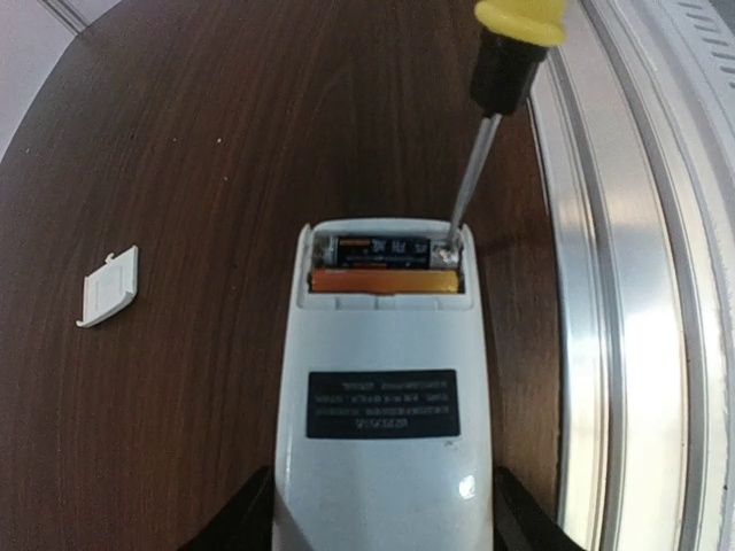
- please estimate depth for the spot at x=541, y=158
Answer in meters. No need to be exact. Tell me briefly.
- 0.13m or so.
- please estimate depth for the spot at x=209, y=420
Answer in meters. No need to be exact. Tell me briefly.
- 0.14m or so.
- please estimate depth for the spot at x=480, y=467
Answer in meters. No need to be exact. Tell me briefly.
- 0.08m or so.
- please estimate depth for the spot at x=323, y=392
Answer in meters. No need to be exact. Tell me briefly.
- 0.09m or so.
- please estimate depth for the spot at x=182, y=183
Answer in meters. No need to be exact. Tell me briefly.
- 0.18m or so.
- please estimate depth for the spot at x=191, y=110
Answer in meters. No need to be exact. Tell me briefly.
- 0.21m or so.
- I want to know how far the spot at x=473, y=347 is from the camera. Answer in meters. No need to be exact. Answer in a sentence.
- It's about 0.10m away.
